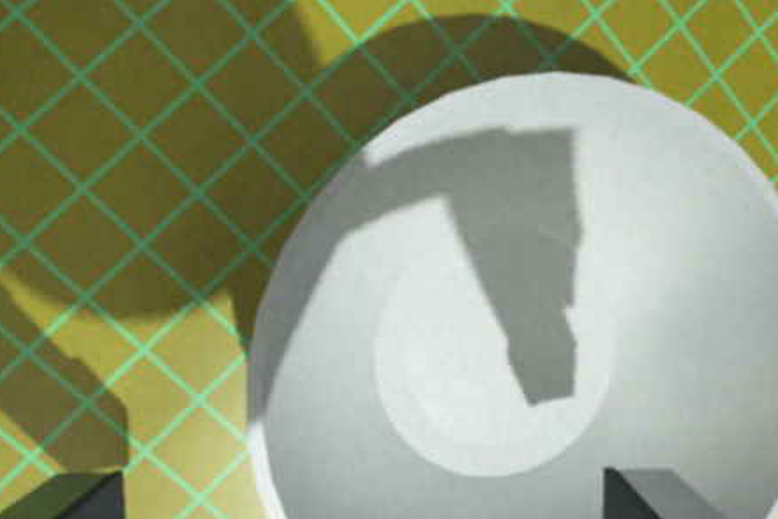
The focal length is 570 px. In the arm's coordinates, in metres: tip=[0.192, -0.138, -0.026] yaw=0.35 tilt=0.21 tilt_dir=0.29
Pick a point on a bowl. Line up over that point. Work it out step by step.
Bowl: pixel (526, 350)
Spot straight below the gripper: (356, 478)
Error right in the picture ~ 0.050 m
Error up in the picture ~ 0.026 m
Picture right, in the arm's axes = (cos(yaw), sin(yaw)) = (cos(0.35), sin(0.35)) = (0.939, 0.343)
Picture up, in the arm's axes = (-sin(yaw), cos(yaw)) = (-0.343, 0.939)
Move = error right * picture right + error up * picture up = 0.050 * (0.939, 0.343) + 0.026 * (-0.343, 0.939) = (0.038, 0.042) m
Goal = tip + move = (0.192, -0.138) + (0.038, 0.042) = (0.230, -0.096) m
Distance to move = sqrt(0.038**2 + 0.042**2) = 0.057 m
Lined up already (within 0.02 m)? 0.057 >= 0.02, so no
